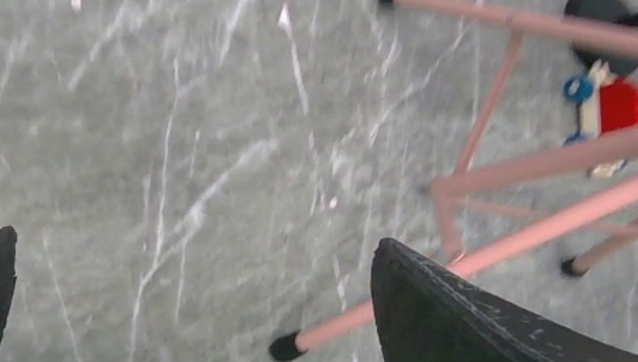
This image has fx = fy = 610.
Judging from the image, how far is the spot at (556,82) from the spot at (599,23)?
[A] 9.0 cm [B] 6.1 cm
A
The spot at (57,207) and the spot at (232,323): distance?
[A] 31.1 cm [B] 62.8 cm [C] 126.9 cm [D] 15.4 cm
D
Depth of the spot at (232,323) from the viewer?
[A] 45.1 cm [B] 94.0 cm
A
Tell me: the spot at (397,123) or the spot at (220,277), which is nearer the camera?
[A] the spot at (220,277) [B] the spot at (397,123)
A
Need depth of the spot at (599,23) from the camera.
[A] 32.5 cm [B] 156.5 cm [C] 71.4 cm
C
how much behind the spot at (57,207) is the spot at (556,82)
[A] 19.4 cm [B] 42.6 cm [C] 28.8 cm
C
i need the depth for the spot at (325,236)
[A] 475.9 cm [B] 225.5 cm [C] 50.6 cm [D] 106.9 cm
C
